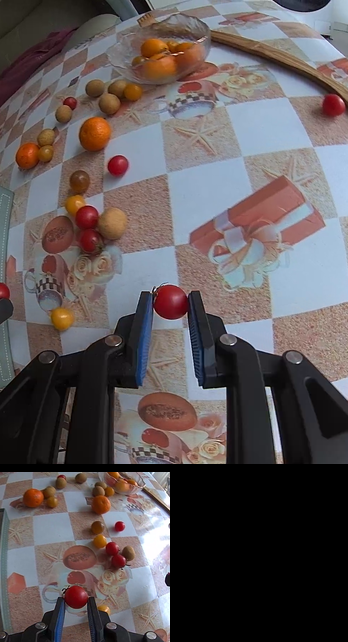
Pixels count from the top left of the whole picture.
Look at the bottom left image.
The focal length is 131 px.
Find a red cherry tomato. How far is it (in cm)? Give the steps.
Location: (76, 597)
Opposite edges: (72, 585), (79, 608)
Span in pixels = √((79 − 72)² + (608 − 585)²) = 24 px
Actual span ≈ 2.2 cm
Depth = focal length × actual span ÷ span in pixels = 131 × 2.2 ÷ 24 = 12.0 cm
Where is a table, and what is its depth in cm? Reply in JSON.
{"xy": [53, 528], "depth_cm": 21.2}
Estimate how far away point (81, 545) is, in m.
0.210
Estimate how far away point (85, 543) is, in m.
0.212
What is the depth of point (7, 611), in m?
0.148
